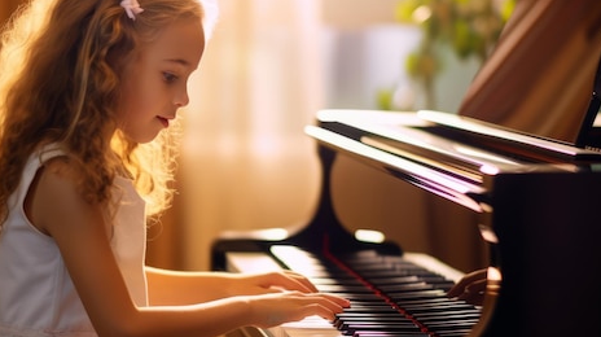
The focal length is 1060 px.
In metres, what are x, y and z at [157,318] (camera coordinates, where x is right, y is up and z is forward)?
(-0.22, -0.23, 1.63)

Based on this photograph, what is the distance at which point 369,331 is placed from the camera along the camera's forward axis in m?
1.65

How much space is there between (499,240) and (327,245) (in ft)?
3.58

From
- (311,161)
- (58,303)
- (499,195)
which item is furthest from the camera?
(311,161)

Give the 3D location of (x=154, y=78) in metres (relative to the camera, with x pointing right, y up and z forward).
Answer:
(-0.24, 0.15, 1.76)

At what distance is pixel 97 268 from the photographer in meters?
1.58

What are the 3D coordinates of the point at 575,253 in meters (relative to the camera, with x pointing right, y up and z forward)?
(0.35, -0.11, 1.35)

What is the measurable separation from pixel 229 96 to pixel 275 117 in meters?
0.16

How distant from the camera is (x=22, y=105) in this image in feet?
5.85

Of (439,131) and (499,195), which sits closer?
(499,195)

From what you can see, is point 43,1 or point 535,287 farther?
point 43,1

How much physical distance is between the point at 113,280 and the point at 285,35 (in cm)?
177

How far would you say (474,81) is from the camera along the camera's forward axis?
2.36m

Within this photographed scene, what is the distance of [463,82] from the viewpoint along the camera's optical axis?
3.75 meters

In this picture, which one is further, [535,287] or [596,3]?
[596,3]

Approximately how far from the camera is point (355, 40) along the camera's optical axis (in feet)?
12.0

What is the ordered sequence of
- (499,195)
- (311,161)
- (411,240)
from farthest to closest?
(311,161) → (411,240) → (499,195)

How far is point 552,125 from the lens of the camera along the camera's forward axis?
6.34 ft

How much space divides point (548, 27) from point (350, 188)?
578 millimetres

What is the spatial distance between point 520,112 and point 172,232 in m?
1.45

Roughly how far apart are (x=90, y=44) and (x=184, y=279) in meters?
0.54

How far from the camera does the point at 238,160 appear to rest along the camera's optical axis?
129 inches

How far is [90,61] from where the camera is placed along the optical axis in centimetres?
173
